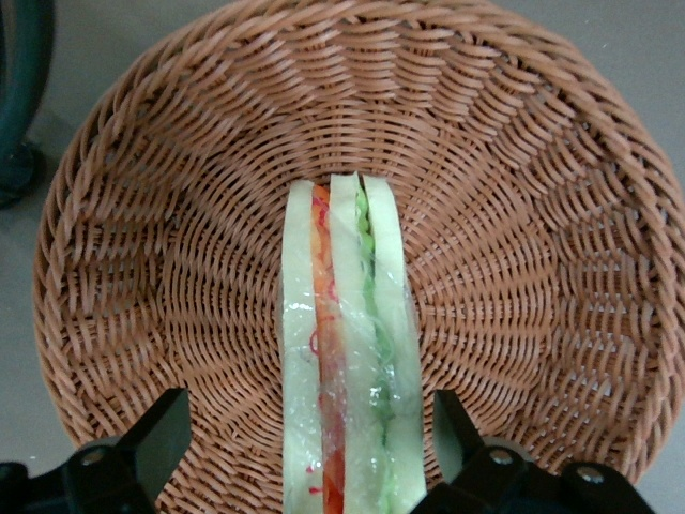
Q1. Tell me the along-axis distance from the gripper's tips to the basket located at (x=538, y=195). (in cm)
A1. Roughly 5.5 cm.

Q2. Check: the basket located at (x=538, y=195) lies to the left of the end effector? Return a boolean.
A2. false

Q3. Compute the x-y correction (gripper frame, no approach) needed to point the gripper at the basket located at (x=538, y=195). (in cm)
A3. Right by 10.8 cm, then up by 7.8 cm.

